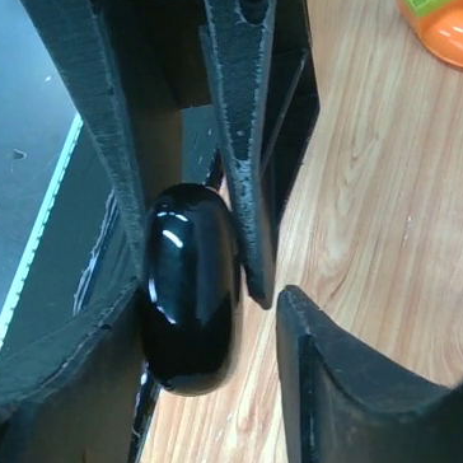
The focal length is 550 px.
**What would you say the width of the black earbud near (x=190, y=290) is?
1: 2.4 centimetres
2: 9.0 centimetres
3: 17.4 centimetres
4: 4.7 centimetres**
1

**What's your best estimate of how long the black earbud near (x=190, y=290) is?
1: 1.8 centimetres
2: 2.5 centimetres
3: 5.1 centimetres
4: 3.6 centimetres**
3

